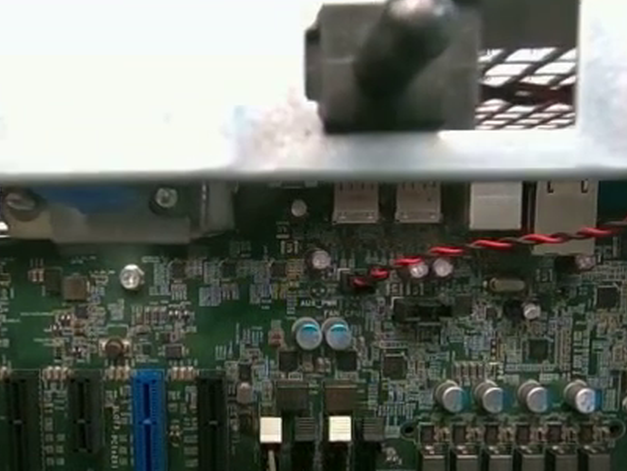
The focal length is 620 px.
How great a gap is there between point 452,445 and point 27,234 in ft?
0.519

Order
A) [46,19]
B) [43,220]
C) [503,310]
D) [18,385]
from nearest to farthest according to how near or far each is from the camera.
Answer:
1. [46,19]
2. [43,220]
3. [18,385]
4. [503,310]

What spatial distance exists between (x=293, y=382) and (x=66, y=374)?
7.3 centimetres

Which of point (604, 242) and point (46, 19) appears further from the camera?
point (604, 242)

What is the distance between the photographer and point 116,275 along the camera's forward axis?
0.191 metres

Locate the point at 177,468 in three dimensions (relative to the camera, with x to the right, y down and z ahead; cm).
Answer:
(-4.4, 7.6, 19.3)

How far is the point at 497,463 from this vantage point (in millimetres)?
194

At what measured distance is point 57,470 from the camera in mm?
190

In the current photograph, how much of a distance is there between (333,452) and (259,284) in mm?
59

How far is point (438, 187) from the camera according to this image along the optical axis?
7.18 inches

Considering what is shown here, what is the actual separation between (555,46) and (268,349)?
0.522ft

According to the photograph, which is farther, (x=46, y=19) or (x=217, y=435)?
(x=217, y=435)

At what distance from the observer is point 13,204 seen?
0.082 meters

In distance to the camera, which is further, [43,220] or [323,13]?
[43,220]

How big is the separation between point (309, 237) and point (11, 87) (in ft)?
0.504

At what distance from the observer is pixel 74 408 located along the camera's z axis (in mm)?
183

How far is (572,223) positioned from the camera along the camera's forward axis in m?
0.172

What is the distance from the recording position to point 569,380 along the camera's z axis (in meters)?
0.203

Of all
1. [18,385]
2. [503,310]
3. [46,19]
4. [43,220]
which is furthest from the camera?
[503,310]

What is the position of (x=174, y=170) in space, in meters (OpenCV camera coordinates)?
(-0.010, -0.005, 0.045)

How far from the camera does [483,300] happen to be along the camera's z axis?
0.659ft

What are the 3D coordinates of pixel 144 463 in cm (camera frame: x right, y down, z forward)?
(-5.3, 7.2, 18.4)

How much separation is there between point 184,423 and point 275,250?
63 millimetres
